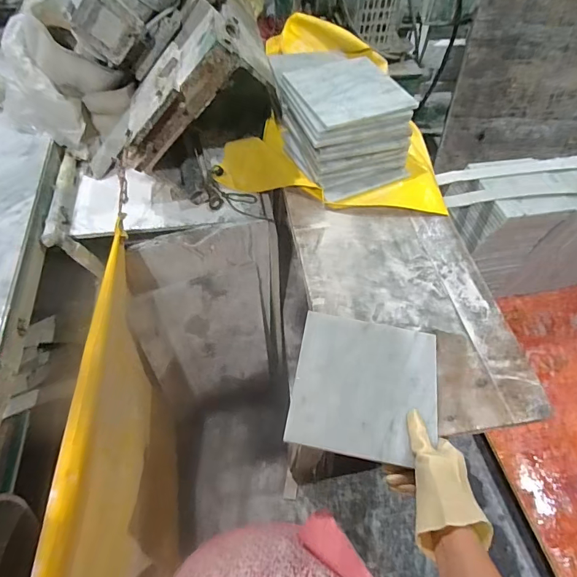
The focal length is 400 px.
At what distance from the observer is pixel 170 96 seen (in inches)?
26.92

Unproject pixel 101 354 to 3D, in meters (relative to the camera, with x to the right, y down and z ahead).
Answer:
(-0.306, 0.108, 0.661)

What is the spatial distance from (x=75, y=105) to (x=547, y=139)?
1.651m

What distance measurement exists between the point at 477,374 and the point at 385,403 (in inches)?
6.01

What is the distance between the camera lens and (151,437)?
1.025 metres

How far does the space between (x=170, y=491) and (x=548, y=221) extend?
1.199m

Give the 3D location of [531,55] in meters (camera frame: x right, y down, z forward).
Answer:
(0.847, -0.811, 1.405)

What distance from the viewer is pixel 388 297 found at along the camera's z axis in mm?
675

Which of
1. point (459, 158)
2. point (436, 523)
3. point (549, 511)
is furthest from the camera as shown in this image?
point (459, 158)

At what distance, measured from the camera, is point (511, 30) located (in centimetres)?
137.2

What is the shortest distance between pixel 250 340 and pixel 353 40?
2.704 ft

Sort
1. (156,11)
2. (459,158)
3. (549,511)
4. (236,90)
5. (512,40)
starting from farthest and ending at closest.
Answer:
1. (459,158)
2. (512,40)
3. (549,511)
4. (236,90)
5. (156,11)

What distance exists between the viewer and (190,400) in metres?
1.171

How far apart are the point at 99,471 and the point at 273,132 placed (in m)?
0.765

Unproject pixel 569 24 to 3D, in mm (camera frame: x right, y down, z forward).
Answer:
(932, -873, 1337)

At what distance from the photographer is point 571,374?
1193 mm

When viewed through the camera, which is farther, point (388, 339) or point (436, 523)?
point (388, 339)

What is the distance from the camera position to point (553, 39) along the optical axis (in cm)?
137.0

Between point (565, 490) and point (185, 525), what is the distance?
101.9 centimetres

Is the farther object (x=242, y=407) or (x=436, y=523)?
(x=242, y=407)

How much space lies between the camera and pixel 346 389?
0.571 metres

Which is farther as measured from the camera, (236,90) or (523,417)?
(236,90)

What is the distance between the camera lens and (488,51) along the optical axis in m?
1.381
